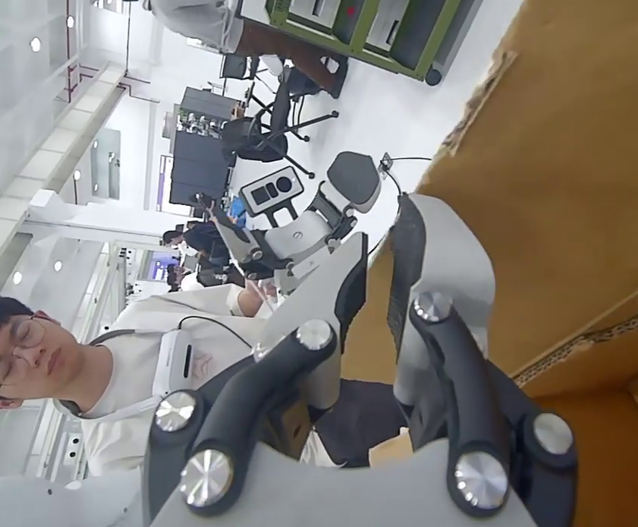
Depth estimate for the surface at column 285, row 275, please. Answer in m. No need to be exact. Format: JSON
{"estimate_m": 0.33}
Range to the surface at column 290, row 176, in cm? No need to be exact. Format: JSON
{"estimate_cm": 40}
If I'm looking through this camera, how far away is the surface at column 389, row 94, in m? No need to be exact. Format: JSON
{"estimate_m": 1.94}
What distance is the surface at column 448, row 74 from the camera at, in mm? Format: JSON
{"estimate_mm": 1444}
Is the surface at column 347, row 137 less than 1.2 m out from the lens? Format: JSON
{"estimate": false}
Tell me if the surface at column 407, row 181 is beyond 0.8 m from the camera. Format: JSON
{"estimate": true}
